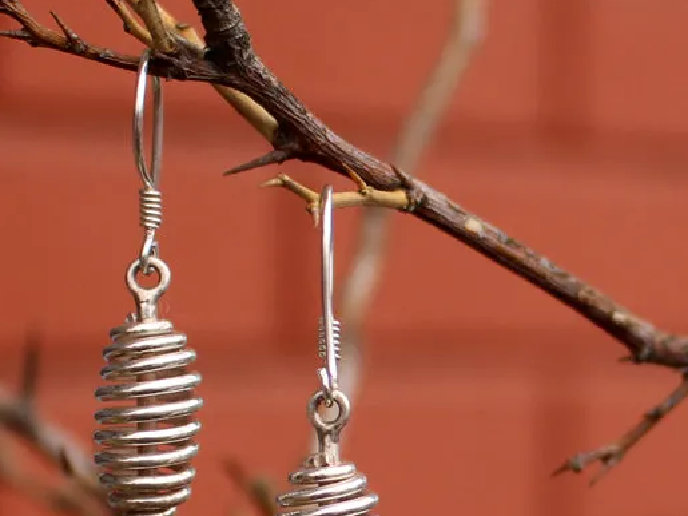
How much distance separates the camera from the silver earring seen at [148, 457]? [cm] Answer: 16.7 cm
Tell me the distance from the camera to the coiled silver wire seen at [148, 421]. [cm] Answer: 16.8 cm
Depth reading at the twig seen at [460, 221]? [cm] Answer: 15.8 cm
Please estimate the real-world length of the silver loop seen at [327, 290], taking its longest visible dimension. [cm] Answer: 1.5 cm
